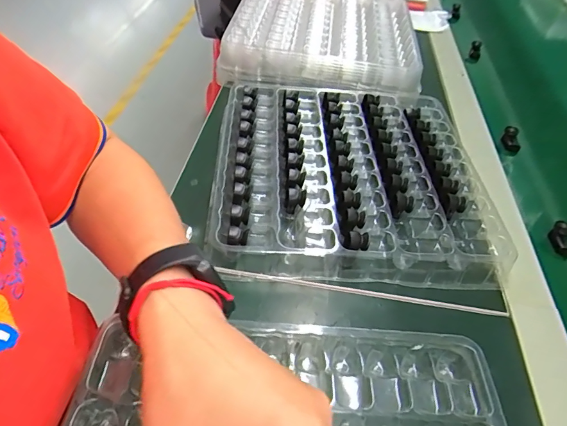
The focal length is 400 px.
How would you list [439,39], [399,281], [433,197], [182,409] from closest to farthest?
[182,409], [399,281], [433,197], [439,39]

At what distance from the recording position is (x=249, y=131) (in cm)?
42.0

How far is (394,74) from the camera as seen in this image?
49.5 cm

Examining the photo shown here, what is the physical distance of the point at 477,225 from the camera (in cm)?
36.7

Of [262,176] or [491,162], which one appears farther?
[491,162]

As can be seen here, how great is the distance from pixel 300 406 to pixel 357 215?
209 millimetres

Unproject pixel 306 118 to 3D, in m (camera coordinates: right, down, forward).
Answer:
(0.027, -0.107, 0.455)

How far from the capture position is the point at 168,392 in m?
0.16

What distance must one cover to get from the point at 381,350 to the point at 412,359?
0.88 inches

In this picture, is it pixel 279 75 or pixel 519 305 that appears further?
pixel 279 75

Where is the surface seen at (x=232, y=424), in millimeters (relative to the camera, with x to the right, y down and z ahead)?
(-19, 80, 151)

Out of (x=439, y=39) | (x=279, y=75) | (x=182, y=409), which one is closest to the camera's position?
(x=182, y=409)

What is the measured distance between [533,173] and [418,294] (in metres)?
0.94

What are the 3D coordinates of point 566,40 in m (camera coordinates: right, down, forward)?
(0.819, -0.501, 1.162)

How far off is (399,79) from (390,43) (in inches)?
2.88

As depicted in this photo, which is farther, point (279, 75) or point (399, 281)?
point (279, 75)

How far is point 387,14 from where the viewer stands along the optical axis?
637 millimetres

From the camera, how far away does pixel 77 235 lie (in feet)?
1.01

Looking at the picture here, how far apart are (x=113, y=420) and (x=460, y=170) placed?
37.3 centimetres

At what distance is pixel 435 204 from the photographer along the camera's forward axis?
364mm

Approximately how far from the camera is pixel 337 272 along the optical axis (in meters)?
0.34

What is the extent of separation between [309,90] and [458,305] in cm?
29.1

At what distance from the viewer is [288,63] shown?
1.631ft
